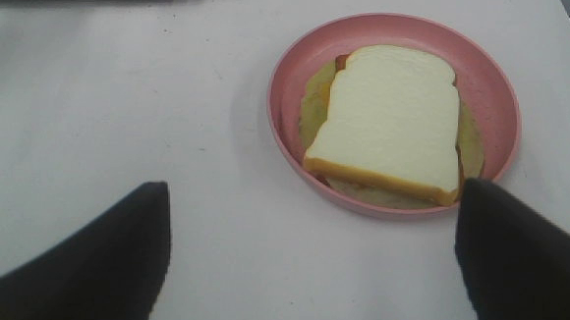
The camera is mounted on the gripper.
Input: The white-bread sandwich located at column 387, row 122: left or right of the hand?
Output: right
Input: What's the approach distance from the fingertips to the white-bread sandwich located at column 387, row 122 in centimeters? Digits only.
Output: 23.8
